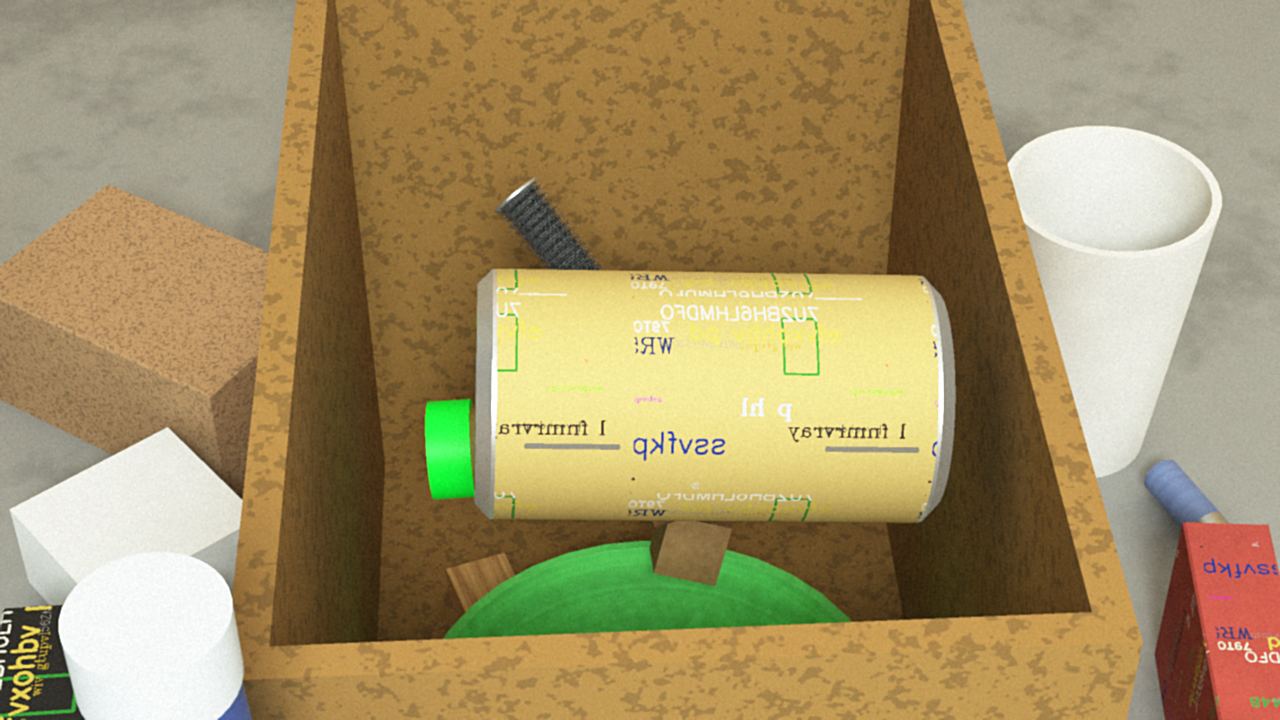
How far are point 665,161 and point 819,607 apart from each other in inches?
6.15

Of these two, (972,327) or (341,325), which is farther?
(341,325)

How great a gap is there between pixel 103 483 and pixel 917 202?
298 millimetres

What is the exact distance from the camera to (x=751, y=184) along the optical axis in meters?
0.785

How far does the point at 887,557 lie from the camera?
0.826m

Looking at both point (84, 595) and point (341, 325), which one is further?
point (341, 325)

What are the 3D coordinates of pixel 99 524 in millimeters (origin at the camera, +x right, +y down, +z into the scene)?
(-184, 56, 794)

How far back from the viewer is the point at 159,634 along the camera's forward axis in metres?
0.404

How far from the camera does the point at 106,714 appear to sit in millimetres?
404

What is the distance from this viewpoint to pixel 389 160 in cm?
77.1

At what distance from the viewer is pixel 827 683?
51.2 cm

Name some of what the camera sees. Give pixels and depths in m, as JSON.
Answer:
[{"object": "cup", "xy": [1115, 291], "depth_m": 0.788}, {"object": "cube", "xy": [690, 550], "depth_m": 0.749}]

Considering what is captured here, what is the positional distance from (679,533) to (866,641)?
0.790 feet

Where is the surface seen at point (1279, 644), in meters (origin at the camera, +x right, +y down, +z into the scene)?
(0.196, 0.087, 0.712)

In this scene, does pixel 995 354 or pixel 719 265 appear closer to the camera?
pixel 995 354

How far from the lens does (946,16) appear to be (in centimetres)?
69.4

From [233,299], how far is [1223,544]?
14.18 inches

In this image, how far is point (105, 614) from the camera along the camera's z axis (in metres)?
0.407
